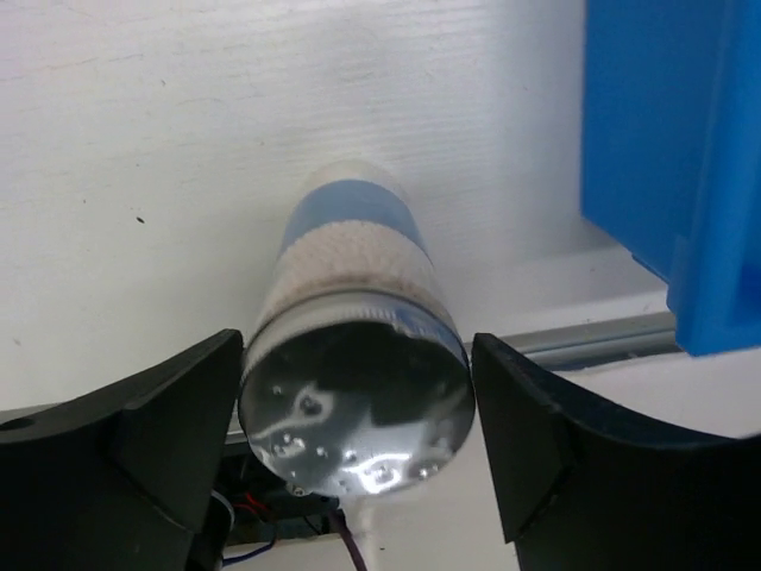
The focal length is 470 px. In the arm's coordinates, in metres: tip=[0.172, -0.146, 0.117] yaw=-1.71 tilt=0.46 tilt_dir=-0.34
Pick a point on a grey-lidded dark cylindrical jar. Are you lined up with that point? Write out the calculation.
Grey-lidded dark cylindrical jar: at (358, 403)
Spot straight below the gripper: (354, 342)
Offset right in the image ≈ -0.001 m
Offset up in the image ≈ 0.011 m, ignoring height (the point only appears below the landing spot because of the viewpoint)
Image right, in the arm's axes = (cos(yaw), sin(yaw)) = (cos(-1.71), sin(-1.71)) = (-0.139, -0.990)
Image up, in the arm's axes = (-sin(yaw), cos(yaw)) = (0.990, -0.139)
Move = offset right · image right + offset up · image up = -0.001 · (-0.139, -0.990) + 0.011 · (0.990, -0.139) = (0.011, -0.001) m
Goal = tip + move = (0.172, -0.146) + (0.011, -0.001) = (0.183, -0.147) m
Distance to move = √(0.011² + (-0.001)²) = 0.011 m
Lined up (within 0.02 m)? 0.011 < 0.02, so yes
